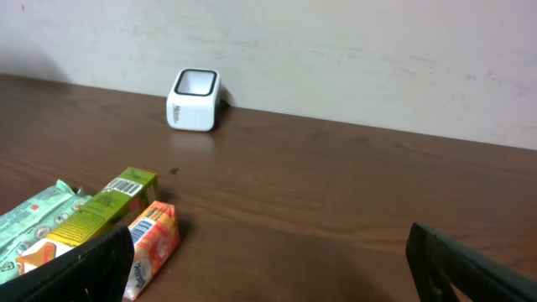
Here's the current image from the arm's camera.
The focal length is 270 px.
State whether the green-and-white packet located at (34, 218) appears left or right of the gripper. left
How far must the end effector move forward until its tips are level with the green-and-white packet located at (34, 218), in centimeters? Just the number. 14
